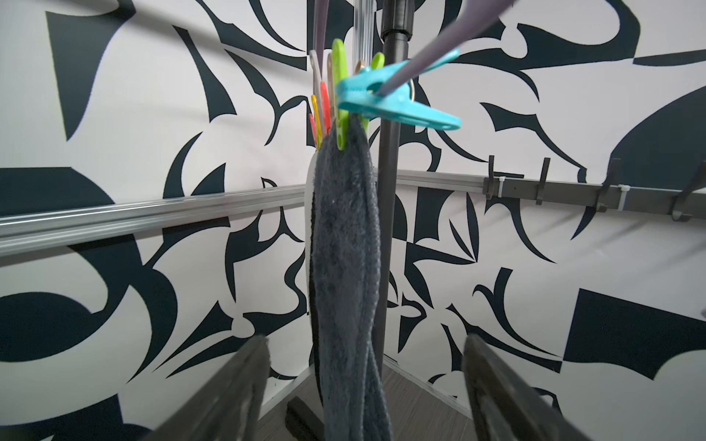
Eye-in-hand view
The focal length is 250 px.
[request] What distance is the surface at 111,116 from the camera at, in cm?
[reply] roughly 28.6 cm
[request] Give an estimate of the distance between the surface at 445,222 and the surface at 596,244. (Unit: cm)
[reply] roughly 24.6 cm
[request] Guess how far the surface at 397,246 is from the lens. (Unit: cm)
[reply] roughly 62.6 cm
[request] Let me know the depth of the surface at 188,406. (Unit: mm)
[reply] roughly 62 mm
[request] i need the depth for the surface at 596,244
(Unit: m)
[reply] roughly 0.401 m
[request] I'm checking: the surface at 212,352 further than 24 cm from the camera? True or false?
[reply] true
